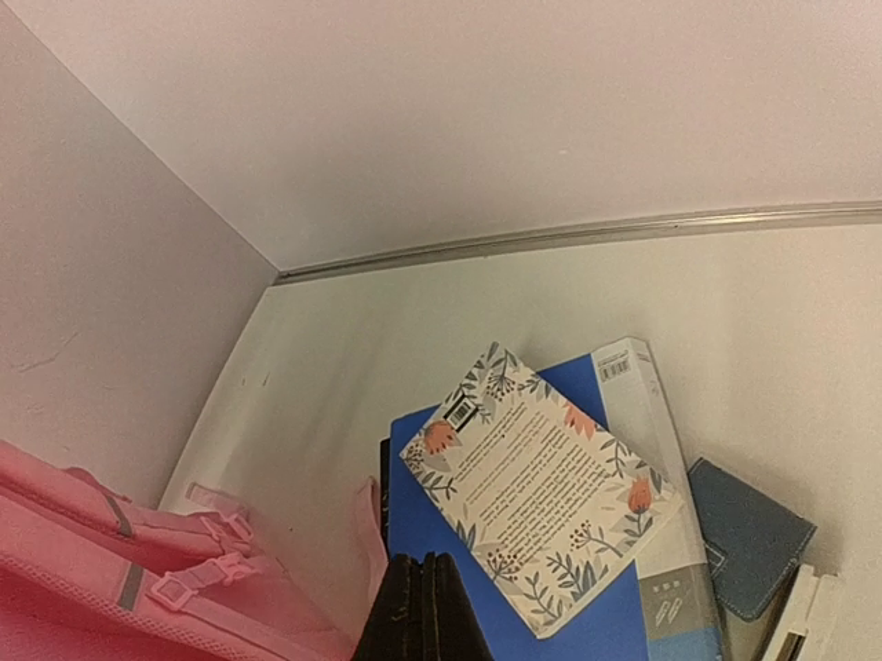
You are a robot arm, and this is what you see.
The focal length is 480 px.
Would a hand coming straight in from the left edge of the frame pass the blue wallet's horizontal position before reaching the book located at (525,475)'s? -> no
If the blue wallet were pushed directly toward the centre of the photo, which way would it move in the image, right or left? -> left
